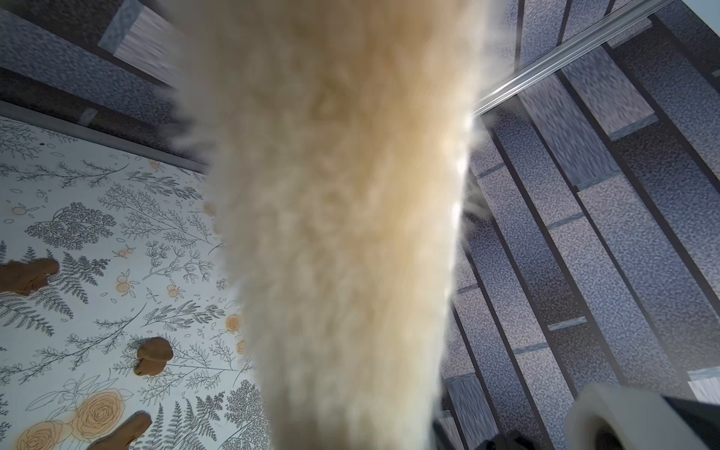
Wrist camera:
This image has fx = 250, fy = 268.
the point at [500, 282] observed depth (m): 0.599
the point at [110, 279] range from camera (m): 0.315
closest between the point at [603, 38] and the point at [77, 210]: point at [77, 210]
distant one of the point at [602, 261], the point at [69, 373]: point at [602, 261]
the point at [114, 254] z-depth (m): 0.329
